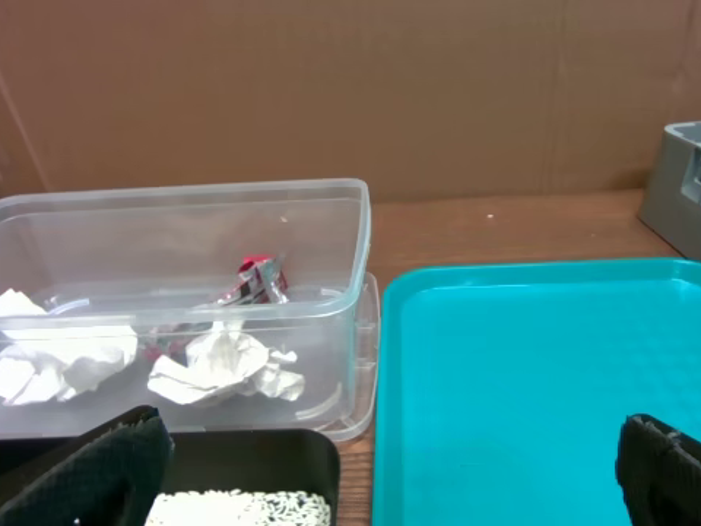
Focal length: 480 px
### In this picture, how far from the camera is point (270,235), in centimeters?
42.0 centimeters

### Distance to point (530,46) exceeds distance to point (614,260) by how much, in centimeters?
10.7 centimeters

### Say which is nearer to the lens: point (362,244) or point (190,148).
Point (362,244)

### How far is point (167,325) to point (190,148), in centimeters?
39.7 centimeters

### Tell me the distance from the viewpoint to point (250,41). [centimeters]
54.4 centimeters

